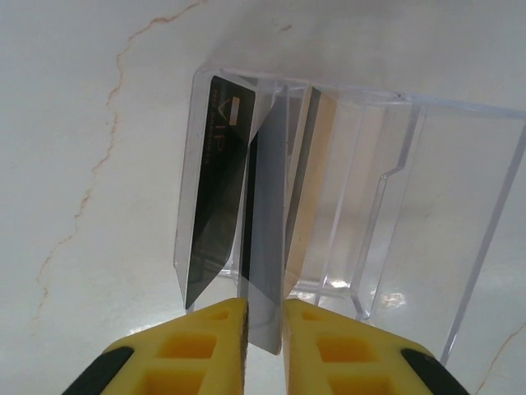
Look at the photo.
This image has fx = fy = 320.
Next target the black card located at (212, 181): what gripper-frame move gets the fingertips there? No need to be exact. left 2 cm, then up 2 cm, then forward 5 cm
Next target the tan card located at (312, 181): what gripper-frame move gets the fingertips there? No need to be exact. right 2 cm, then up 0 cm, then forward 8 cm
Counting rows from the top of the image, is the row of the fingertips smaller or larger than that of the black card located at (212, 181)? larger
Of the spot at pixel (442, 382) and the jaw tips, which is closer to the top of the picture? the jaw tips
